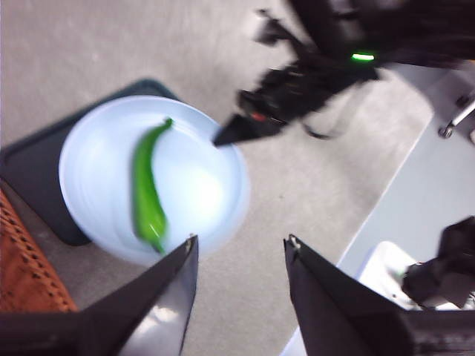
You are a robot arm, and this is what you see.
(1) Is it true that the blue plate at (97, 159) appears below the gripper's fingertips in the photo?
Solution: No.
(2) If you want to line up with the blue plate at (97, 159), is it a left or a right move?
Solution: To reach the blue plate at (97, 159), the hand has to go left.
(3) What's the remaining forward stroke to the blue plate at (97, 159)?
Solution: The approach depth from the fingertips to the blue plate at (97, 159) is about 20.7 cm.
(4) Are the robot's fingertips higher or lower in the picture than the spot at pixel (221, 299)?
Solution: The robot's fingertips are higher in the picture.
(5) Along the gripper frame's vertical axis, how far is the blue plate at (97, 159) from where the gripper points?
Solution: The TCP, moving up or down in the gripper's frame to center on the blue plate at (97, 159), needs to go 2.8 cm down.
